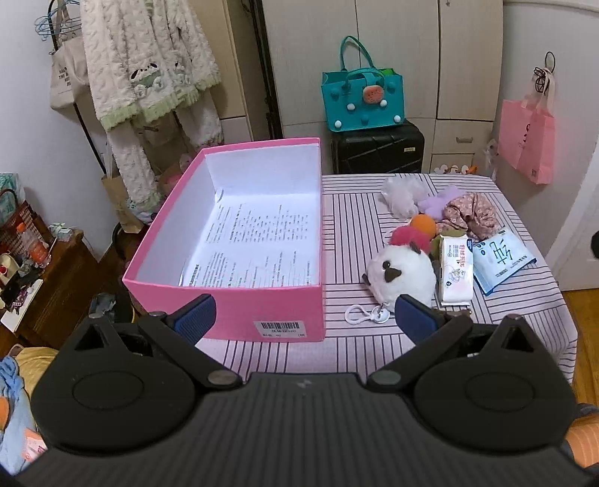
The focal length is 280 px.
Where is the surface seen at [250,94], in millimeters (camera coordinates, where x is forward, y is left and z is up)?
(1203, 246, 649)

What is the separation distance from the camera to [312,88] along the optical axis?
1030 mm

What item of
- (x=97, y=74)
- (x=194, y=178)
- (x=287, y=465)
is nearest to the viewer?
(x=287, y=465)

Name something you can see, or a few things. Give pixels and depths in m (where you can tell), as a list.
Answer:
- open pink box (239,311): 0.250 m
- cluttered wooden cabinet (44,285)
- striped table (352,210): 0.459 m
- orange ball (422,223): 0.375 m
- pink bag (527,143): 0.762 m
- cream cardigan (149,63): 0.686 m

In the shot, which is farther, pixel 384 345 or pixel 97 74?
pixel 97 74

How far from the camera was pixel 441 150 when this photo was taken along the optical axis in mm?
1208

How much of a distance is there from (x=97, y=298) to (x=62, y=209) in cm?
56.5

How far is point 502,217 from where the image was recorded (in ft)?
1.339

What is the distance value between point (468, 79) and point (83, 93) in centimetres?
177.7

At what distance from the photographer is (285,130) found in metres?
1.156

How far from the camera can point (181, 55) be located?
84.3 cm

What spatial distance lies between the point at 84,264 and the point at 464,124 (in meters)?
1.719

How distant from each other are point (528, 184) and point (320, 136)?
36.99 inches

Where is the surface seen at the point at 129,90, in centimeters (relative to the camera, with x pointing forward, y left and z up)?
(64.4, 51.9, 42.2)

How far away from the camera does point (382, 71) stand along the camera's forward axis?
0.938m

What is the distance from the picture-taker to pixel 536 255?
0.336 meters

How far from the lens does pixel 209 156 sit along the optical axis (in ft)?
1.484

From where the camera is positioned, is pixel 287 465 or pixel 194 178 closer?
pixel 287 465
